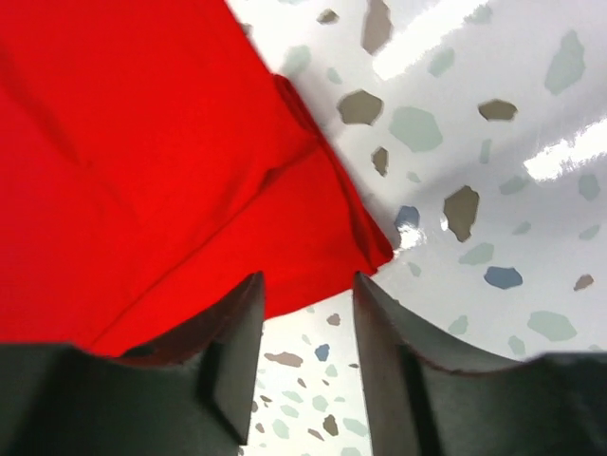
how far is the hand from the red cloth @ (169,170) at the finger tips
Give it in metres.
0.134 m

